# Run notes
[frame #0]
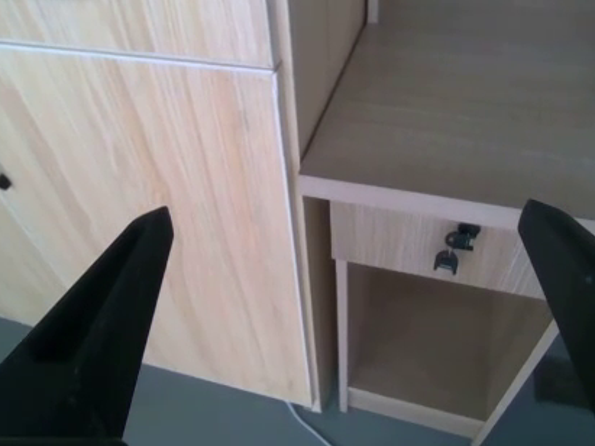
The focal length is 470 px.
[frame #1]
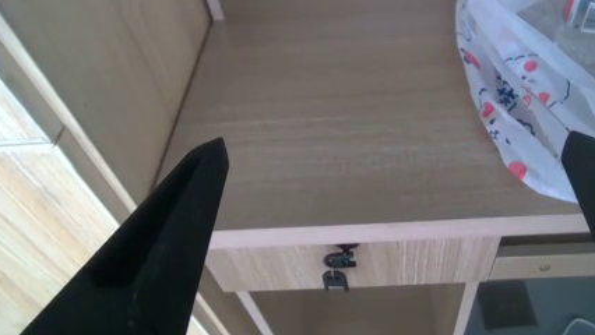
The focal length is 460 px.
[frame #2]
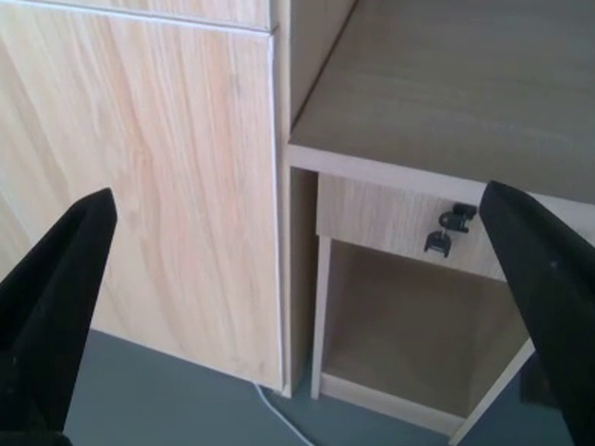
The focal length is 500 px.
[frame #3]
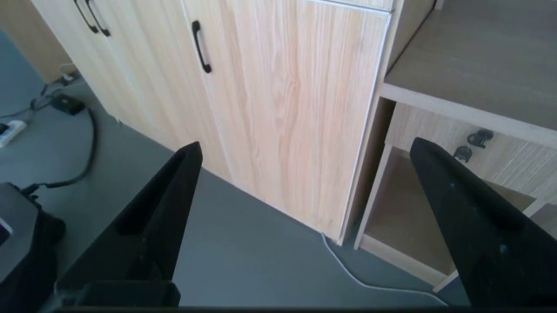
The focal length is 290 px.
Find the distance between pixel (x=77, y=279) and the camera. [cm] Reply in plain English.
It's roughly 6.9 cm from the lens.
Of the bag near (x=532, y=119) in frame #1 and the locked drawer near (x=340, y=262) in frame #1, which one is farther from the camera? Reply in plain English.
The farther one is the locked drawer.
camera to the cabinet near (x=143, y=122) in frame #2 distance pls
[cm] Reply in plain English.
Somewhere near 49.7 cm.
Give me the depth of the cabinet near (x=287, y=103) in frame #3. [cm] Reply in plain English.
The camera is 61.5 cm from the cabinet near (x=287, y=103) in frame #3.
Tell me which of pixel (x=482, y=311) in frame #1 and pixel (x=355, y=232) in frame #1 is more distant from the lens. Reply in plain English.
My answer is pixel (x=482, y=311) in frame #1.
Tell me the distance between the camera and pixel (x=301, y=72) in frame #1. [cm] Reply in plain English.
About 50.0 cm.
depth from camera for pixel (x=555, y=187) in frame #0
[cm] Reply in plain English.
Its depth is about 43.2 cm.
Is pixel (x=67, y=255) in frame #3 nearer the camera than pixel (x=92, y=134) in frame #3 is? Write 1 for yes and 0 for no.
1
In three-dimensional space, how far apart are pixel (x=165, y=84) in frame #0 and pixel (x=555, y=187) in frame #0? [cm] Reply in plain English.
About 36.6 cm.
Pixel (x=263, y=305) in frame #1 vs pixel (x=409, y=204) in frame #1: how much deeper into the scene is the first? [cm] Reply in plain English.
My estimate is 22.2 cm.
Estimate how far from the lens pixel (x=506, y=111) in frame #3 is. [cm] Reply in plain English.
Looks like 41.1 cm.
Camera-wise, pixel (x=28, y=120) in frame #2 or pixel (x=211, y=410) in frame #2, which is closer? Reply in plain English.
That would be pixel (x=28, y=120) in frame #2.
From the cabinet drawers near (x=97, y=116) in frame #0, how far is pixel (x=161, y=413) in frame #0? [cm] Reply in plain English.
Roughly 70.5 cm in a straight line.
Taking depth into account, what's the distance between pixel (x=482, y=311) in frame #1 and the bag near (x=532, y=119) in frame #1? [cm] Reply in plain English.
Somewhere around 73.9 cm.
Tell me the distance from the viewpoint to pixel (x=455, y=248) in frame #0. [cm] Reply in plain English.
Looks like 46.7 cm.
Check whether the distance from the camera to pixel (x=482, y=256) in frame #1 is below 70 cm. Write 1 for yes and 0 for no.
1
